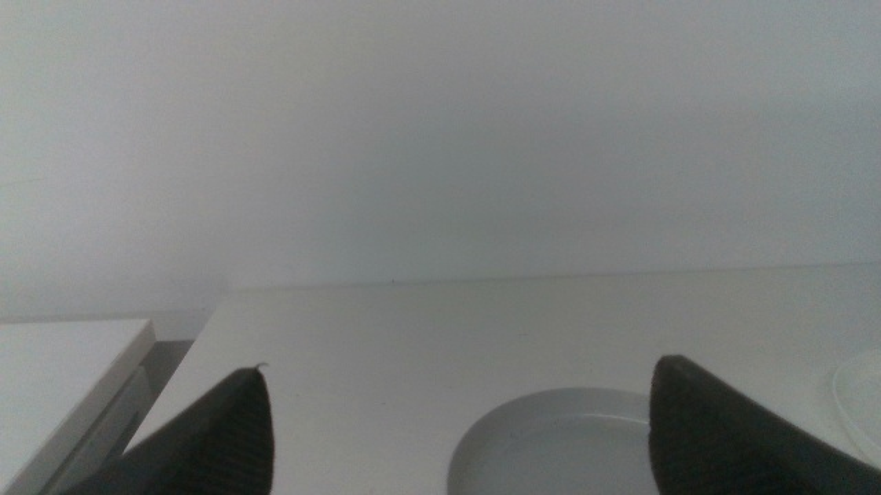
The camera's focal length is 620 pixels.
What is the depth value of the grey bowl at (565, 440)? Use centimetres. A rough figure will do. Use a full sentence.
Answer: The scene depth at the grey bowl at (565, 440) is 41cm.
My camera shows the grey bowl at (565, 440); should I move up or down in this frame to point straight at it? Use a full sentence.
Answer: Aiming the end effector at the grey bowl at (565, 440) requires, in the camera image, a move down.
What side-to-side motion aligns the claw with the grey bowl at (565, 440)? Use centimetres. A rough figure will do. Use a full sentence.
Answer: The lateral shift required before the jaws line up with the grey bowl at (565, 440) is 8cm to the right.
